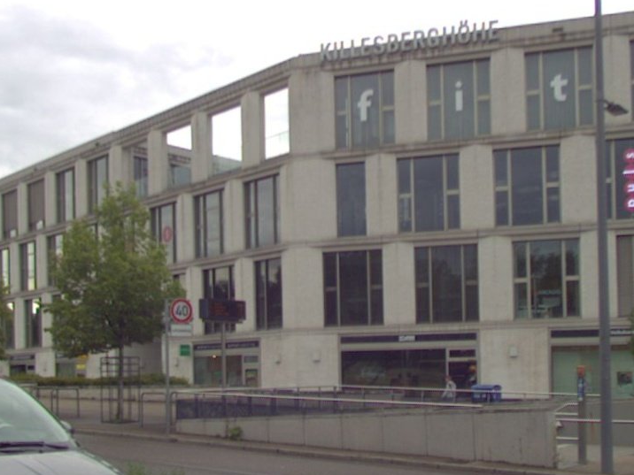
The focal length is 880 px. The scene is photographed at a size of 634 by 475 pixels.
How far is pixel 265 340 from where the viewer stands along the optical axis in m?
41.9

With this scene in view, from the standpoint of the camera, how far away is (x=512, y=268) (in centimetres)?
3872

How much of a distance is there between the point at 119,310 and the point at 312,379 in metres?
17.6

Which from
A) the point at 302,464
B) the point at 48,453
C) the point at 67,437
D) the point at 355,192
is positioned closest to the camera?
the point at 48,453

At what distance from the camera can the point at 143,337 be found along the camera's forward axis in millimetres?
25242

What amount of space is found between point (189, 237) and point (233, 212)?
391cm

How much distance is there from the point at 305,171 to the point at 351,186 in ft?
12.3

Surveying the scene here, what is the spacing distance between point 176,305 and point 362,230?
23.7m

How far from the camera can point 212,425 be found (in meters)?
19.9

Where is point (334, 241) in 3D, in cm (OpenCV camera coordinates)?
(75, 20, 4061)

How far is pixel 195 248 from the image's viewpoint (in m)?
47.1

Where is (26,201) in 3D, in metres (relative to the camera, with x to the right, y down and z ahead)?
(-20.47, -2.48, 61.78)

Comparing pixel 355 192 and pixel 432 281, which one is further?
pixel 355 192

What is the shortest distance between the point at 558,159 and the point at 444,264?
6.37m

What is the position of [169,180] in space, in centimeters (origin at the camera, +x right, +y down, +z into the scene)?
(-888, -333, 5357)

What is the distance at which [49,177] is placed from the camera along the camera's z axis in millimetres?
59256

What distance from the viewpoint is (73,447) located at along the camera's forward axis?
5211mm

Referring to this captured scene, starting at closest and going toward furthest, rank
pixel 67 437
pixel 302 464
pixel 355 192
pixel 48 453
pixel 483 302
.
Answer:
pixel 48 453 → pixel 67 437 → pixel 302 464 → pixel 483 302 → pixel 355 192

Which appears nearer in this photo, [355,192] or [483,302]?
[483,302]

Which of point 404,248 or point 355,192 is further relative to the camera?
point 355,192

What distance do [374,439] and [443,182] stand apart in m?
24.1

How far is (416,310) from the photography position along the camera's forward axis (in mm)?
39545

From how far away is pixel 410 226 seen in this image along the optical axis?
40153 millimetres
